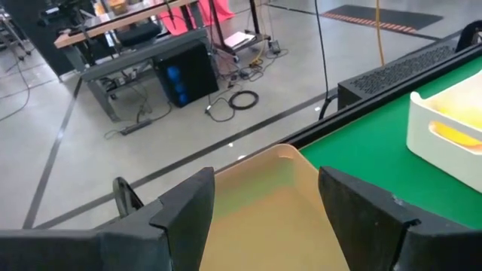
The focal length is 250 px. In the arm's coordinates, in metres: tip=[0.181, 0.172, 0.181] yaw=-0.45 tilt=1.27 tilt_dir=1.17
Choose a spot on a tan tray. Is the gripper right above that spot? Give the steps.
Tan tray: at (263, 187)
Going straight down, the gripper lands: below the image
Error right in the image: about -0.014 m
Error up in the image: about 0.144 m
Image right, in the arm's axes = (cos(yaw), sin(yaw)) = (cos(-0.45), sin(-0.45)) = (0.900, -0.435)
Image up, in the arm's axes = (-sin(yaw), cos(yaw)) = (0.435, 0.900)
Move = error right * image right + error up * image up = -0.014 * (0.900, -0.435) + 0.144 * (0.435, 0.900) = (0.050, 0.136) m
Target = tip + move = (0.181, 0.172) + (0.050, 0.136) = (0.231, 0.308) m
Length of the move = sqrt(0.050^2 + 0.136^2) = 0.145 m
Lined up (within 0.02 m)? 0.145 >= 0.02, so no
